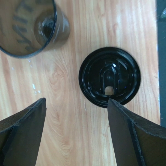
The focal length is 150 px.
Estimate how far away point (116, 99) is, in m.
0.232
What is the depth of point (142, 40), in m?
0.221
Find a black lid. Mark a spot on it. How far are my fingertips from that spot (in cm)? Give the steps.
Where the fingertips would meet: pixel (76, 103), depth ≈ 14.9 cm
Black lid: pixel (109, 76), depth ≈ 23.1 cm
Ahead = object depth - fingertip depth = 23.1 - 14.9 = 8.2 cm
Right of the fingertips ≈ 5.0 cm
Down from the fingertips ≈ -3.2 cm
Distance = √(ahead² + right² + down²) = √(8.2² + 5.0² + (-3.2)²) = 10.1 cm
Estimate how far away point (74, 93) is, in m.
0.262
